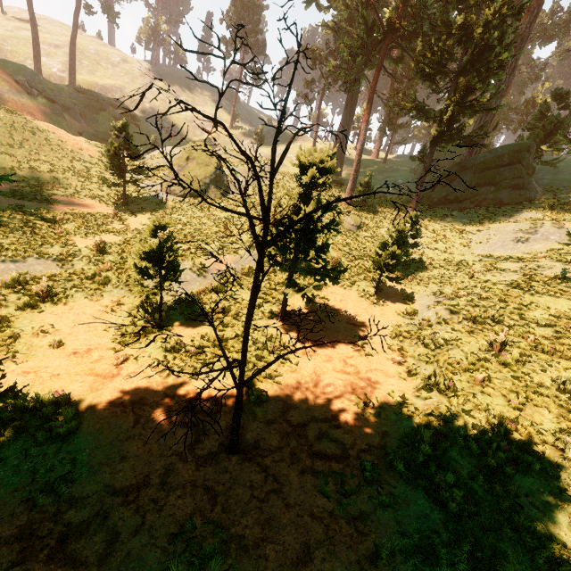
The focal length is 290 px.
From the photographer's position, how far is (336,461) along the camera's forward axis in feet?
19.1

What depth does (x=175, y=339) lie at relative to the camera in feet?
28.7

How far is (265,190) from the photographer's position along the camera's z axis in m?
29.1

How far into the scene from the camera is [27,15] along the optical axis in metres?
65.4

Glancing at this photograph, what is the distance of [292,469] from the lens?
5.57 m

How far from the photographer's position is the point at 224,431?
6.23 metres

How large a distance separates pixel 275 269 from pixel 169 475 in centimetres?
1046

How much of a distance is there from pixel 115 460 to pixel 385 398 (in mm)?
6324

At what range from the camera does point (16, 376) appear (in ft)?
23.1

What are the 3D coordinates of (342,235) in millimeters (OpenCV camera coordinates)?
(4037, -3528, 20344)

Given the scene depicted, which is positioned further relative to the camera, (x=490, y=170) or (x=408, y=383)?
(x=490, y=170)

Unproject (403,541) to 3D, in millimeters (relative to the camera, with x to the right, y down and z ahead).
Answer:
(1870, 4043, 4516)

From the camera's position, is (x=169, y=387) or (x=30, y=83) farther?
(x=30, y=83)

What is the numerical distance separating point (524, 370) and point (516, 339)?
2226 millimetres

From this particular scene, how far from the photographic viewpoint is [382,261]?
1288 cm

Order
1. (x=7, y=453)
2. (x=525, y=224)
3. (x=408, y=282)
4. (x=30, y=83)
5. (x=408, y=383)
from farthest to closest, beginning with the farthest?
(x=30, y=83)
(x=525, y=224)
(x=408, y=282)
(x=408, y=383)
(x=7, y=453)

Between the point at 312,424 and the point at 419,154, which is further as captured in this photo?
the point at 419,154

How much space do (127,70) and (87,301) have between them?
236 feet

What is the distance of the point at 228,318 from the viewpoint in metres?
10.8

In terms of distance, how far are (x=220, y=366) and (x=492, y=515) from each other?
6.45 m

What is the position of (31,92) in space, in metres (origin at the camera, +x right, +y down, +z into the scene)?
(-30.45, -23.17, 34.25)

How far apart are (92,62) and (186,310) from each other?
7412 centimetres

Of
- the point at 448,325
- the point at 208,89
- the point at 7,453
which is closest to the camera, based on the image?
the point at 7,453
